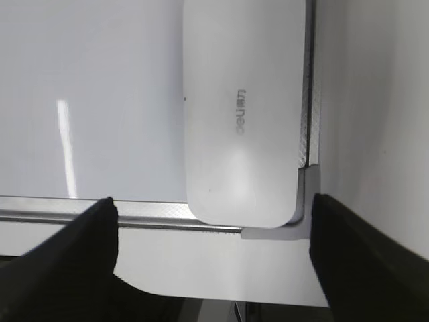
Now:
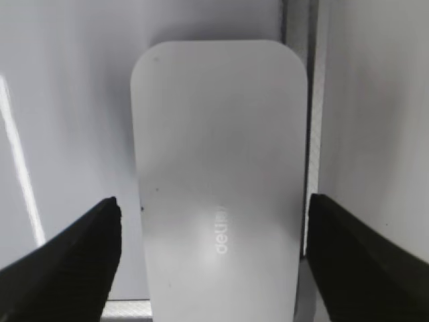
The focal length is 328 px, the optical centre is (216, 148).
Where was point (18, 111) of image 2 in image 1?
[102, 53]
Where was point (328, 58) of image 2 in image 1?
[328, 12]
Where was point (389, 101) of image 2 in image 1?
[378, 45]
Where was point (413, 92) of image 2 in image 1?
[397, 37]
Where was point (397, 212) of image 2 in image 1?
[390, 141]
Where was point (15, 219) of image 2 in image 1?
[90, 137]
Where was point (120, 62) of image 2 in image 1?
[176, 16]
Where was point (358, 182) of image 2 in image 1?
[356, 113]
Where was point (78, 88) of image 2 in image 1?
[144, 36]
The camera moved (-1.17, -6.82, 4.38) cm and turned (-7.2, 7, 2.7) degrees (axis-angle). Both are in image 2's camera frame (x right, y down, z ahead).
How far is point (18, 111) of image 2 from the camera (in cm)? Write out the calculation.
Match in image 1: (102, 53)
Lens distortion: small
Without the rotation = (102, 53) rotated by (7.2, -7, -2.7) degrees = (42, 7)
Disparity in y = 7 - 111 = -104 px
Pixels from centre = 7 - 148 = -141 px
Depth = (focal length · move down - pixels from centre · move ahead) / disparity = (328 · (-6.82) - (-141) · 4.38) / (-104) = (-2236.96 - (-617.58)) / (-104) = -1619.38 / (-104) = 15.6 cm
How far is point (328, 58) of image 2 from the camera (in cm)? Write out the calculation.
Match in image 1: (328, 12)
Lens distortion: small
Without the rotation = (328, 12) rotated by (7.2, -7, -2.7) degrees = (283, -38)
Disparity in y = -38 - 58 = -96 px
Pixels from centre = -38 - 148 = -186 px
Depth = (focal length · move down - pixels from centre · move ahead) / disparity = (328 · (-6.82) - (-186) · 4.38) / (-96) = (-2236.96 - (-814.68)) / (-96) = -1422.28 / (-96) = 14.8 cm
